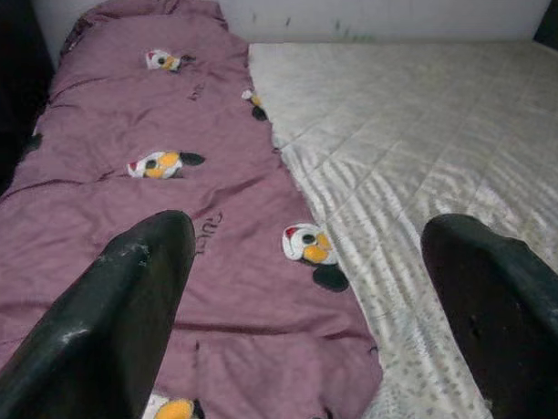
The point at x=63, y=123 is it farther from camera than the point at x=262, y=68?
no
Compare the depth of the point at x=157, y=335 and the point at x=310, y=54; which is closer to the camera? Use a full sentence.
Of the point at x=157, y=335 and the point at x=310, y=54, nearest the camera position is the point at x=157, y=335.
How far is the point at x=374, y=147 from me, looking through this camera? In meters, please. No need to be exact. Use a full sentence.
From the viewpoint of this photo, the point at x=374, y=147 is 0.82 m away.
